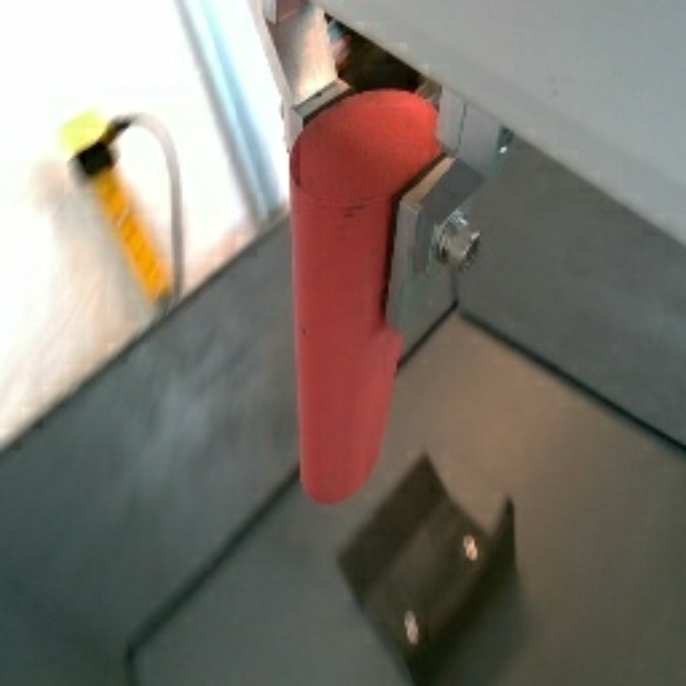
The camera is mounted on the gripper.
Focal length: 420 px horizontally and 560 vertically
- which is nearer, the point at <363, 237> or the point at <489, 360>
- the point at <363, 237>
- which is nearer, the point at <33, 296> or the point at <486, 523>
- the point at <486, 523>
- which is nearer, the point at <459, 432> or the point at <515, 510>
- the point at <515, 510>
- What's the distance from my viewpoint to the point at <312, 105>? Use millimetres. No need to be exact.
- roughly 130 millimeters
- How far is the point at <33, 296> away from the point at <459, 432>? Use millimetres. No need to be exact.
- roughly 530 millimeters
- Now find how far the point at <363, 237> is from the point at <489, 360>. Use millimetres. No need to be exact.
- roughly 437 millimeters
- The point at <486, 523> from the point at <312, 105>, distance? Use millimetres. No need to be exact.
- roughly 361 millimeters
